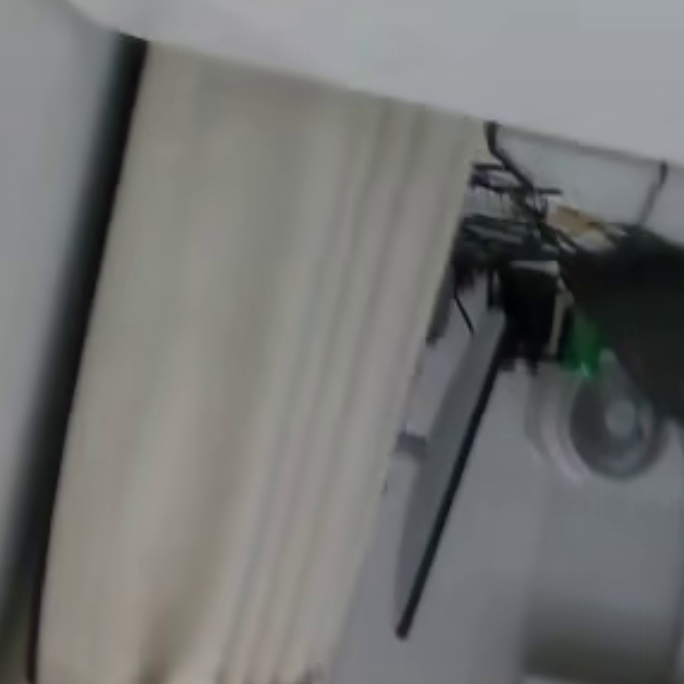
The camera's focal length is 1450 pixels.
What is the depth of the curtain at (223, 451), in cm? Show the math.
Real size ≈ 18.8 cm
Edges: (72, 416), (379, 488)
Size in pixels = √((379 − 72)² + (488 − 416)²) = 315 px
Depth = focal length × real size ÷ size in pixels = 1450 × 18.8 ÷ 315 = 86.5 cm
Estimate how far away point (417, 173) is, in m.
0.848
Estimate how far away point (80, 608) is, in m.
0.799
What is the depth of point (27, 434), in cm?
81.4
